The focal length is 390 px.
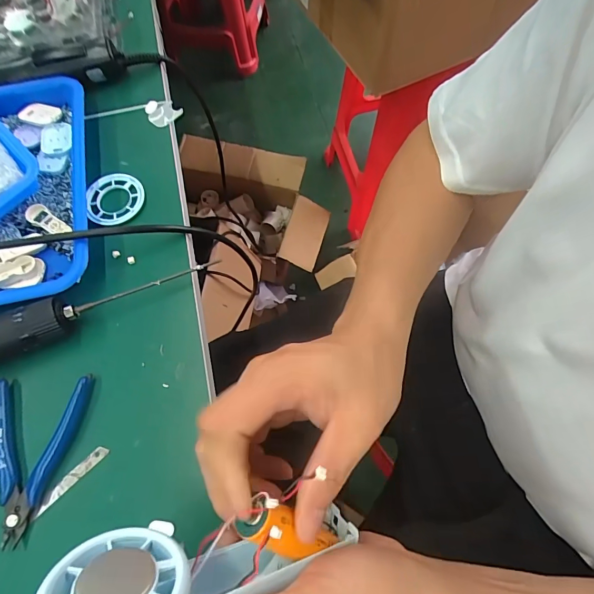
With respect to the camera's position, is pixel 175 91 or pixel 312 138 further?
pixel 312 138

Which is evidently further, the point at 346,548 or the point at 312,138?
the point at 312,138

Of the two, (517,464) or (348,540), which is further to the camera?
(517,464)

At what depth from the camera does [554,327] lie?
0.875ft

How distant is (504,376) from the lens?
342mm

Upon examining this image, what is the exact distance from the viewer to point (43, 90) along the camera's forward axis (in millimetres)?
423

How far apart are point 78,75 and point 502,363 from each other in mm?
520

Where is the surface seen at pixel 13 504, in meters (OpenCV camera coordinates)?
(-0.202, 0.148, 0.280)

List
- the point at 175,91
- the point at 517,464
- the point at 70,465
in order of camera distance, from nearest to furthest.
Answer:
the point at 70,465 < the point at 517,464 < the point at 175,91

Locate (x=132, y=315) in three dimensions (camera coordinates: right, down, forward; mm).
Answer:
(-141, 16, 339)

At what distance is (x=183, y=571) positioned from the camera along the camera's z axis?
0.169 metres

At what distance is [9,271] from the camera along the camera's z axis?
34.6cm

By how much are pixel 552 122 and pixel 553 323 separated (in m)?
0.128

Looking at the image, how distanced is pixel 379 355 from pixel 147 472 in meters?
0.196

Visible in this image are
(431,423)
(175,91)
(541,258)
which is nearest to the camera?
(541,258)

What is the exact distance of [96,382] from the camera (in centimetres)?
31.6

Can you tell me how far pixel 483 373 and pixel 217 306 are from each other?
581 millimetres

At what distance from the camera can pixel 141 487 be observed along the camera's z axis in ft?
0.946

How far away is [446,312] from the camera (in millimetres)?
459

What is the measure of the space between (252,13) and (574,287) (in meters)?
1.852

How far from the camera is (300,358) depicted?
0.701 ft

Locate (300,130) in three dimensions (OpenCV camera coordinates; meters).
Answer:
(0.015, -0.614, 1.446)

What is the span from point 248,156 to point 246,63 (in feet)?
2.297
